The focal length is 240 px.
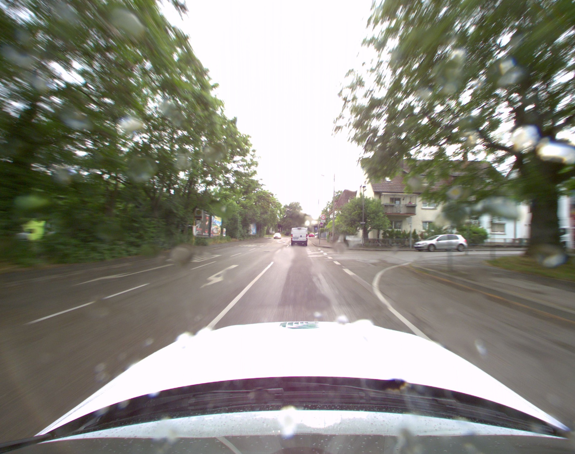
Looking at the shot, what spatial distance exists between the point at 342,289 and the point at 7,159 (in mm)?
11583

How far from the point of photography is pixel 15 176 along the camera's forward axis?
848 cm

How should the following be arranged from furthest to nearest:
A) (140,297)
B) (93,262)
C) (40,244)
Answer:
(93,262)
(40,244)
(140,297)

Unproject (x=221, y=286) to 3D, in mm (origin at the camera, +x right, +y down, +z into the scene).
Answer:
(-1923, 1745, 7106)

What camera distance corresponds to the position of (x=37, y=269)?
336 inches

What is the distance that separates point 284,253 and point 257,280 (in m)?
10.6

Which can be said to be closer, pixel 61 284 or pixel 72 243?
pixel 61 284

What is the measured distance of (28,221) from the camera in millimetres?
8655

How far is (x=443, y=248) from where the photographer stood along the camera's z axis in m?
19.5

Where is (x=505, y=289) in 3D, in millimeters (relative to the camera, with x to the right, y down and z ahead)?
(5488, 1542, 5781)

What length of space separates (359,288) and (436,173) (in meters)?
11.7

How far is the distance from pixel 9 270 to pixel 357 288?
1090 cm

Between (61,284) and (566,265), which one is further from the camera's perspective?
(566,265)

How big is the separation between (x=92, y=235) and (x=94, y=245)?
115 centimetres

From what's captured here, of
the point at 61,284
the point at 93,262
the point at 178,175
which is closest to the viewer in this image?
the point at 61,284

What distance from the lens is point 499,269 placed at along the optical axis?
8801mm

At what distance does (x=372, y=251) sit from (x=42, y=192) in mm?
21670

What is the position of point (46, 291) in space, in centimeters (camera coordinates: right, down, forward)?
(-648, 171, 667)

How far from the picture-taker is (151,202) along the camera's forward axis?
55.3ft

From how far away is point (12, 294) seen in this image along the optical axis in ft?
20.3

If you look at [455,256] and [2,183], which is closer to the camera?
[2,183]

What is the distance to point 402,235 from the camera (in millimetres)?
23937

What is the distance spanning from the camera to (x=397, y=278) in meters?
7.94
